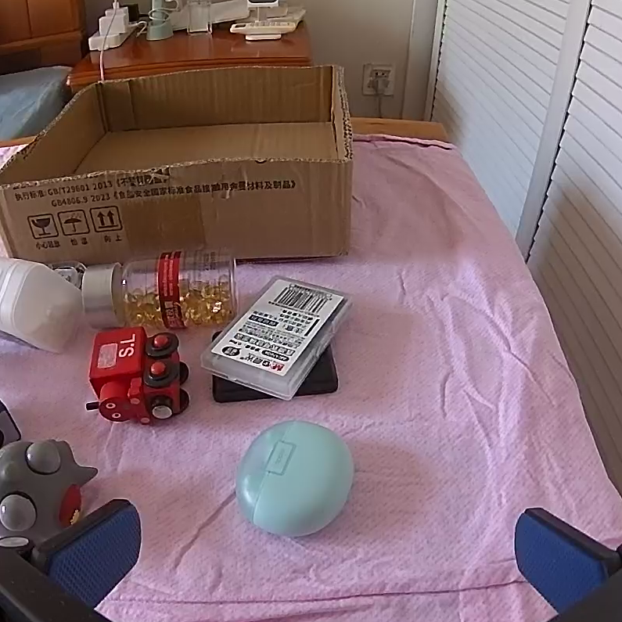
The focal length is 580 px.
> Does the left side of the frame lie nearer to the red toy train than the right side does?
Yes
> If the red toy train were pushed sideways toward the image's nearest edge, would it go right or left?
Left
